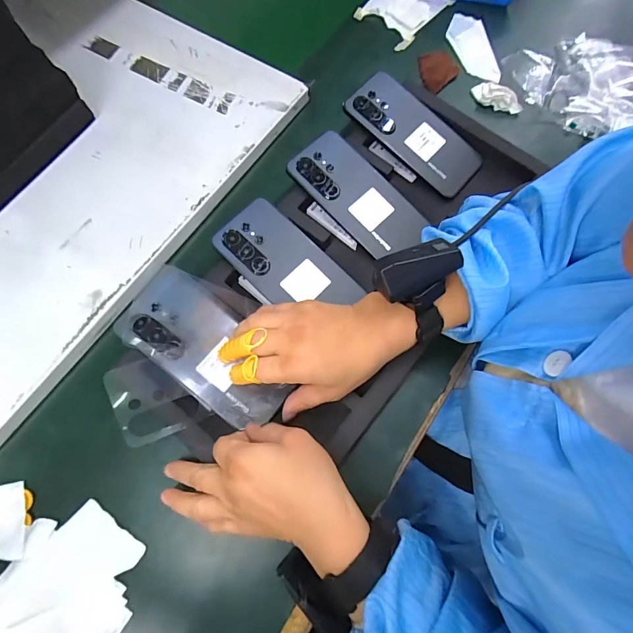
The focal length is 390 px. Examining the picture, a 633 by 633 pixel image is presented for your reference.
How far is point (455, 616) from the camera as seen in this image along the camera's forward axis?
25.5 cm

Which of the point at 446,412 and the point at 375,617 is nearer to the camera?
the point at 375,617

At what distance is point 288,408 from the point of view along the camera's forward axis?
355 mm

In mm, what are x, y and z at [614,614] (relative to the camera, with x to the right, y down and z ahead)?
(124, 123, 157)

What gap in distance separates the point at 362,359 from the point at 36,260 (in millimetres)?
370

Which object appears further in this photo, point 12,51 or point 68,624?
point 12,51

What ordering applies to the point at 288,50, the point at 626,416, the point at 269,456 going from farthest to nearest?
the point at 288,50 > the point at 269,456 > the point at 626,416

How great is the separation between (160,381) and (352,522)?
20.8cm

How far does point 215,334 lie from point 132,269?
0.415 ft

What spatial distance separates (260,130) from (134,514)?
438 millimetres

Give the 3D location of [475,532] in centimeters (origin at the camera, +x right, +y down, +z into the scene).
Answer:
(15.6, 21.0, 37.3)

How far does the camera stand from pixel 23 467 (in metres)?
0.376

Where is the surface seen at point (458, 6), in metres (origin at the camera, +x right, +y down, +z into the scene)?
(0.219, -0.473, 0.574)

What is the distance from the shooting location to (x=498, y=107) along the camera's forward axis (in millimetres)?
513

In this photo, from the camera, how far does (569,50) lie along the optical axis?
1.794 ft

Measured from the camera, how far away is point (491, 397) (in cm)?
27.8

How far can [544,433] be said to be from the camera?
232 mm

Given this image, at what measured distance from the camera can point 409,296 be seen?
12.12 inches

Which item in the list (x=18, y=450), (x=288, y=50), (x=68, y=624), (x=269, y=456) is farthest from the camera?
(x=288, y=50)

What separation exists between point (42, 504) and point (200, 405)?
0.169 meters

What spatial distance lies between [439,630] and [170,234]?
0.419 m

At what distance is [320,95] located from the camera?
1.683 feet

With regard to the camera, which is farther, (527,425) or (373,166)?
(373,166)
